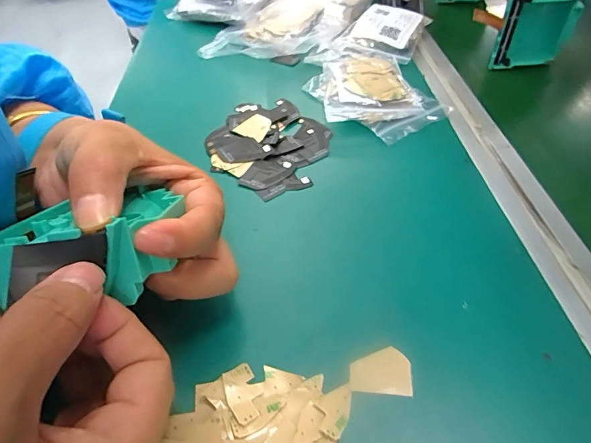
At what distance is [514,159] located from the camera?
30.8cm

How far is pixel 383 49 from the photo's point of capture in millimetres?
408

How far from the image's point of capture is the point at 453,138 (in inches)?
12.83

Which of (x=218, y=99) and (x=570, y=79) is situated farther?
(x=218, y=99)

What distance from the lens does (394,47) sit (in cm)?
41.1

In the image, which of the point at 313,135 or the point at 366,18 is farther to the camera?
the point at 366,18

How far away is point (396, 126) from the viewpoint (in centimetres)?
32.8

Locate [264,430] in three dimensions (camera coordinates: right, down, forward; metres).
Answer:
(-0.014, 0.092, 0.181)

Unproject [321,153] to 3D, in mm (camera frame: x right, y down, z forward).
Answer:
(20, -53, 319)

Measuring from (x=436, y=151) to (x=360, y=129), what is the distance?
64 mm

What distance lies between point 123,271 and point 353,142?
223 millimetres

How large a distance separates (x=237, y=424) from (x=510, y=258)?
0.591 feet

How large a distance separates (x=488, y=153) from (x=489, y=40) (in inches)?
13.45

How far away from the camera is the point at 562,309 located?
0.216m

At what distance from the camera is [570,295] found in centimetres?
22.4

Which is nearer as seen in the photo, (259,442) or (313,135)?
(259,442)

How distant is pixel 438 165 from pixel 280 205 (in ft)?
0.406

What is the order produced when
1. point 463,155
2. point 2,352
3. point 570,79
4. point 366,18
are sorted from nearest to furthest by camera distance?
point 2,352
point 463,155
point 366,18
point 570,79

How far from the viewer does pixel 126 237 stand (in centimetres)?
15.5

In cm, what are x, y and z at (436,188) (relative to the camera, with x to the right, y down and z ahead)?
(10.2, -2.4, 29.3)

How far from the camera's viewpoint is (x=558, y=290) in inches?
8.87

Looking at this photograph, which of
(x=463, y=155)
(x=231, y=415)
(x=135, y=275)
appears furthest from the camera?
(x=463, y=155)

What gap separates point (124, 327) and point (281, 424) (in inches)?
3.27
